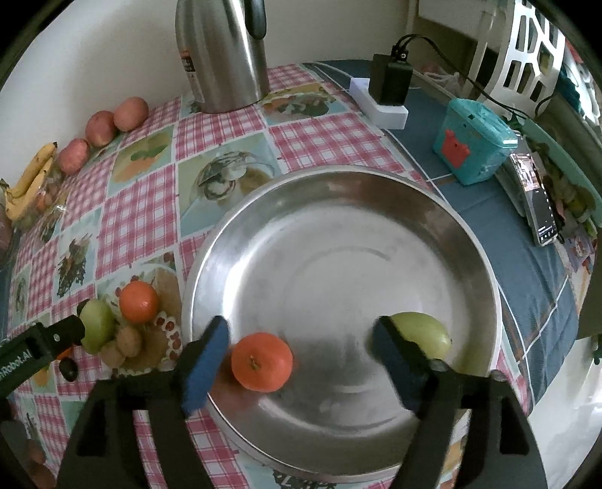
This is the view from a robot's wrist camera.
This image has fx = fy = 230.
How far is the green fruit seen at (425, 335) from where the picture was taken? about 11.6 centimetres
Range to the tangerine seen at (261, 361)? about 12.3 centimetres
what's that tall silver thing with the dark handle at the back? it looks like a stainless steel jug or thermal flask.
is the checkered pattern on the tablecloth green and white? no, it's pink and white
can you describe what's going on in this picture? a gripper is reaching over a table with a big round metal tray that has an orange fruit and a green fruit in it. more fruit, including bananas, sits on the patterned tablecloth to the left, with a metal jug at the back. on the right there's a black plug on a white power strip, a small teal container and a phone-like device with buttons.
